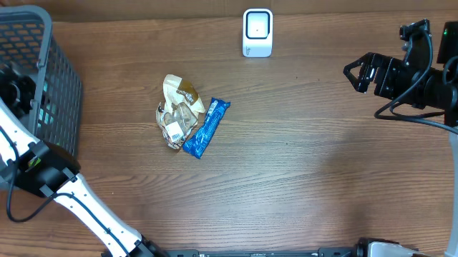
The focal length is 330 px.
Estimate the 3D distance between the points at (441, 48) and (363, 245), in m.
0.434
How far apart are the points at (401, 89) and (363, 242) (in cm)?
35.1
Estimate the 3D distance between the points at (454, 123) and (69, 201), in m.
0.666
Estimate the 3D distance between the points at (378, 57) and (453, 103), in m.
0.168
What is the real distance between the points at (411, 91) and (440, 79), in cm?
4.6
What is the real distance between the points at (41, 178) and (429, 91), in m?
0.695
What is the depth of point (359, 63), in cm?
56.7
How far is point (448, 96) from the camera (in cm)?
41.0
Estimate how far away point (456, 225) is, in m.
0.407
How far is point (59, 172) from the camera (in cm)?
64.4
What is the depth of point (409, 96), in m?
0.522
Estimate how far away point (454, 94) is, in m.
0.401
